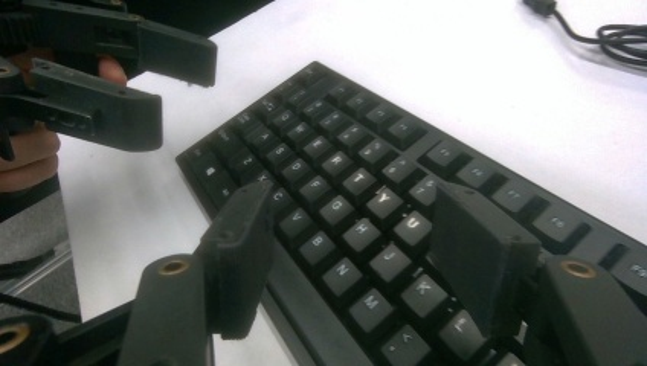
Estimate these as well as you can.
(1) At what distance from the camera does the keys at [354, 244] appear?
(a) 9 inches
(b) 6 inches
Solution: b
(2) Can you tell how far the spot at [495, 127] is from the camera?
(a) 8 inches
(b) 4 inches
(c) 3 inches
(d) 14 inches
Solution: a
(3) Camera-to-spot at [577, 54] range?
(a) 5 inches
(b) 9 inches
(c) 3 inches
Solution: b
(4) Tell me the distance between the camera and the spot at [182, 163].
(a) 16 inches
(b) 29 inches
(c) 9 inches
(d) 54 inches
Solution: c
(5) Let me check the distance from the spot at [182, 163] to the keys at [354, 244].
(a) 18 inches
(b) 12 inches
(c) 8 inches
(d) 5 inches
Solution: d
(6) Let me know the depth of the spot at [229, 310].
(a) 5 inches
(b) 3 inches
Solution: b
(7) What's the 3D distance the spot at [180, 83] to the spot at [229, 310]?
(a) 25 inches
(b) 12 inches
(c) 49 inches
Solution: b
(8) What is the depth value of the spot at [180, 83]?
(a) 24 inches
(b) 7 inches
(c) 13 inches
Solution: c
